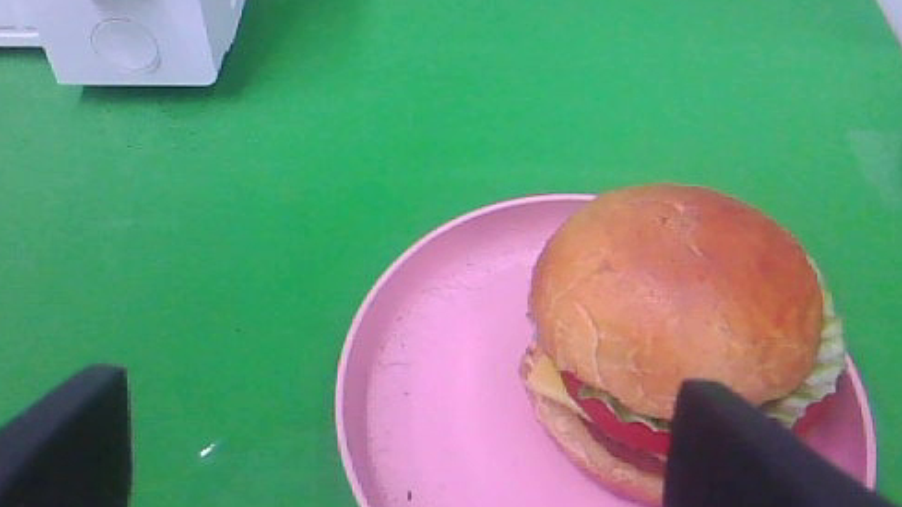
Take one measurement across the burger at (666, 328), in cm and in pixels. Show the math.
Actual size ≈ 11.7 cm
Opposite edges: (535, 410), (799, 245)
Apparent size = √((799 − 535)² + (410 − 245)²) = 311 px
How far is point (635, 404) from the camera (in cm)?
32.2
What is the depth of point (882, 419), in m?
0.378
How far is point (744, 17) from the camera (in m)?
0.560
